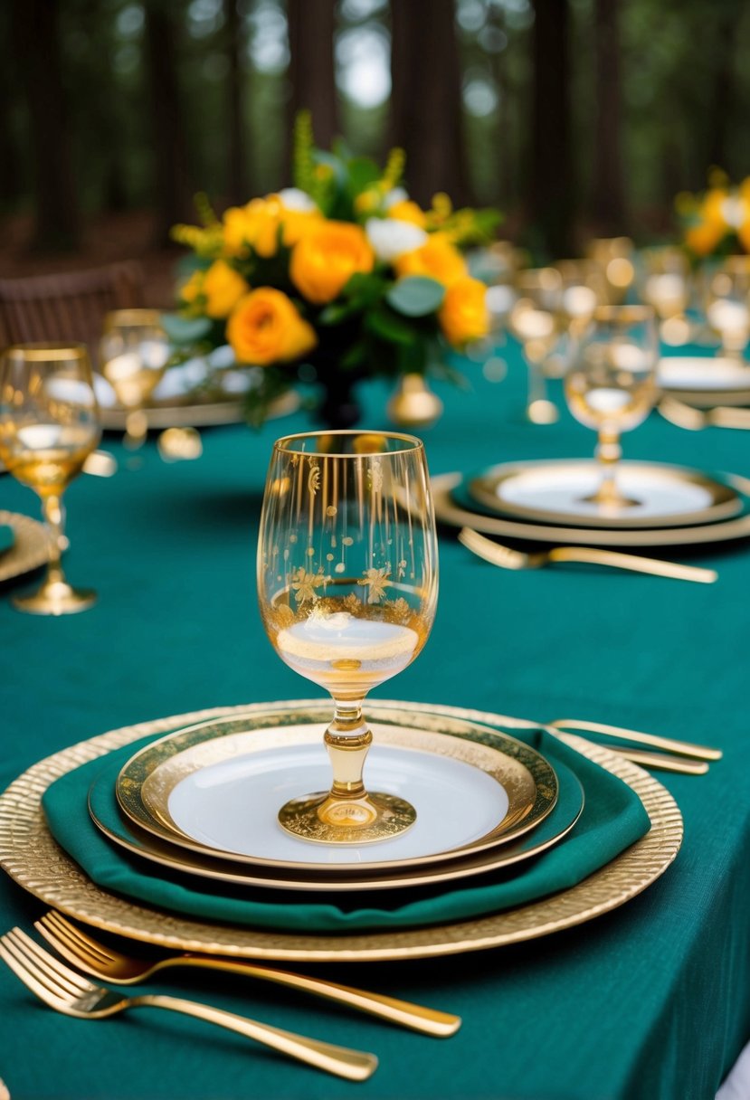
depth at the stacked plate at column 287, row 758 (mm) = 1008
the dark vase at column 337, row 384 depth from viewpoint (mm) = 1754
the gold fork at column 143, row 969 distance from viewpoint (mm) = 850
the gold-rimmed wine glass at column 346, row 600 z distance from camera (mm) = 926
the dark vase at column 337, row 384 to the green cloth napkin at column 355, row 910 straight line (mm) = 937
